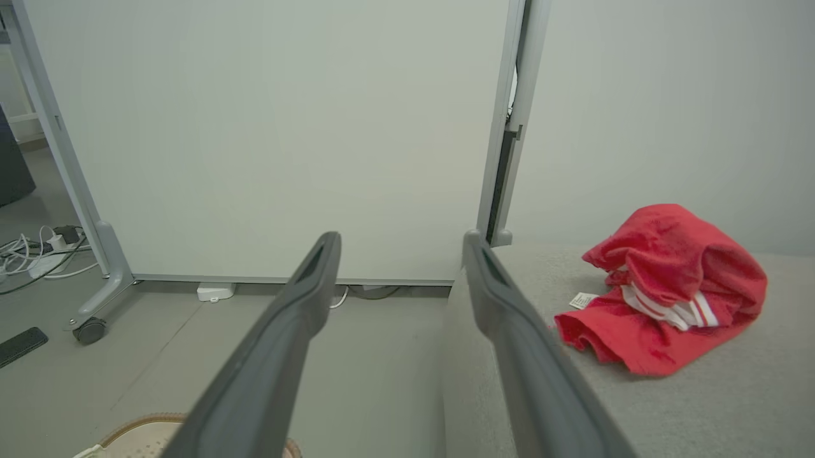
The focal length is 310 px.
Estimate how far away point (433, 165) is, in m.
0.706
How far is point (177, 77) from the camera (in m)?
0.615
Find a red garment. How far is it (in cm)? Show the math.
Position in the image: (689, 278)
Endpoints: (594, 350), (729, 237)
Apparent span = √((729 − 594)² + (350 − 237)²) = 176 px
Actual span ≈ 15.4 cm
Distance from the camera = focal length × actual span / apparent span = 310 × 15.4 / 176 = 27.1 cm
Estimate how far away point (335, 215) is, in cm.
76.0
